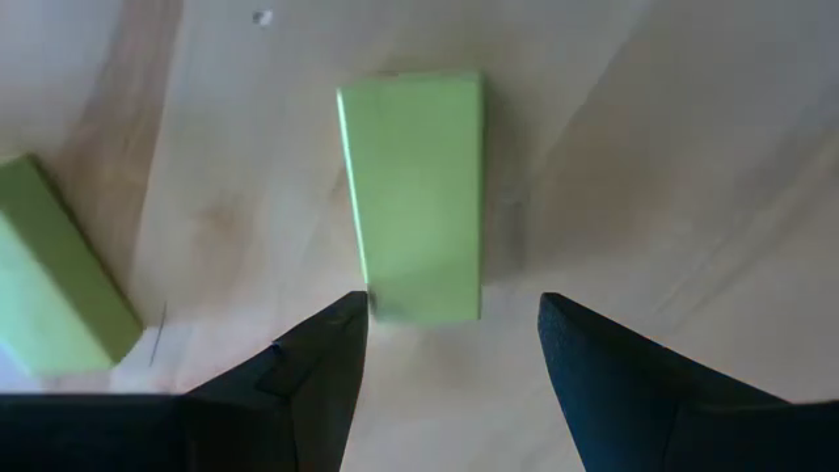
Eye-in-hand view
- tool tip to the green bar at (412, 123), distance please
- ~5 cm
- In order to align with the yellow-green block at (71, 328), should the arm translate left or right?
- left
